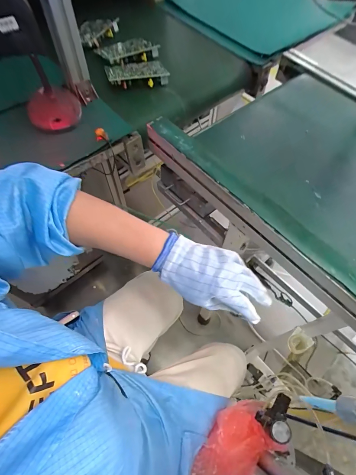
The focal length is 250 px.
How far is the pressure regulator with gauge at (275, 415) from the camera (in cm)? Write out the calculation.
Edge pixels: (279, 392), (280, 445)
Actual size: about 10.7 cm
Size in the image = sqrt((280 - 279)^2 + (445 - 392)^2) = 53 px
Distance = focal length * actual size / size in the image = 250 * 10.7 / 53 = 50.5 cm
